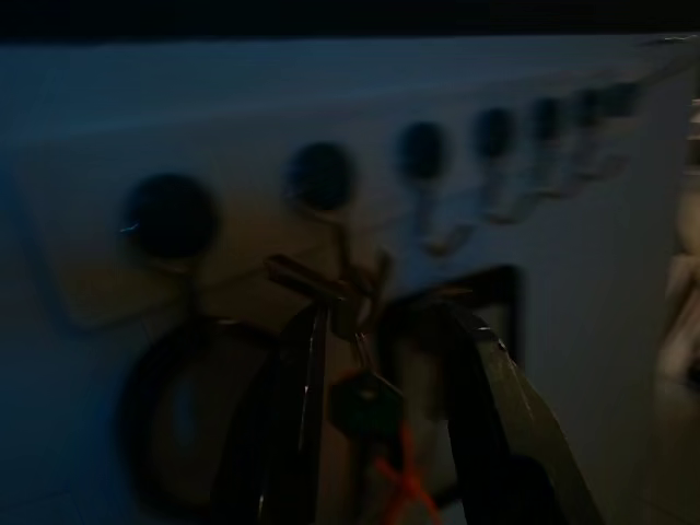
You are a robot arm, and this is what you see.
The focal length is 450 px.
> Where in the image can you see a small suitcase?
No small suitcase visible
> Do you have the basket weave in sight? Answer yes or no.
No
